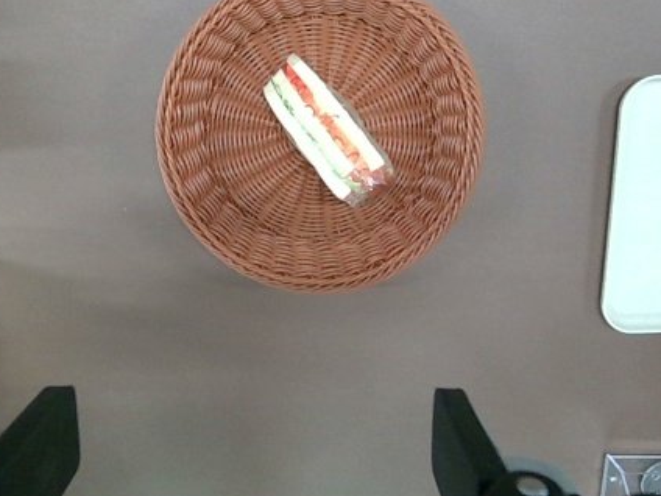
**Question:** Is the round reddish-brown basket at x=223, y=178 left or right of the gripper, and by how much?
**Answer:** Left 2.6 in.

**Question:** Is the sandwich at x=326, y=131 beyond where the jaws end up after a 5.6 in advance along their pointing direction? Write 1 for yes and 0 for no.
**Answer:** 1

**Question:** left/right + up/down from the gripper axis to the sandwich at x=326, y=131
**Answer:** Right 1.2 in; up 2.1 in.

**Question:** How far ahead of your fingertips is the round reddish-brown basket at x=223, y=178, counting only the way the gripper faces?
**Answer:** 17.1 in.

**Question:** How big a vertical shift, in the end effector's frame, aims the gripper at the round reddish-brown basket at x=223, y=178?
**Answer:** Up 0.2 in.

